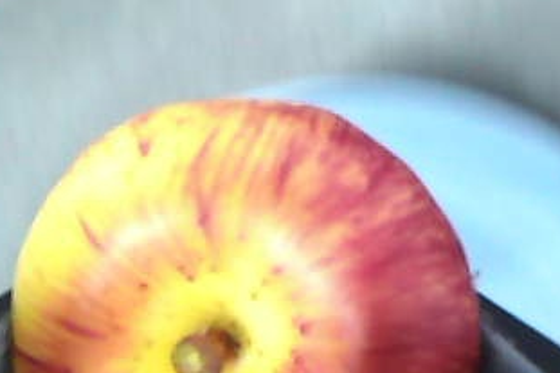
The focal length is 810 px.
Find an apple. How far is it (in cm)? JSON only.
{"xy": [243, 314], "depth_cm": 10.5}
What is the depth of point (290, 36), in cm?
24.2
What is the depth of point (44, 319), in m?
0.110
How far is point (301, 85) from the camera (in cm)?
23.2
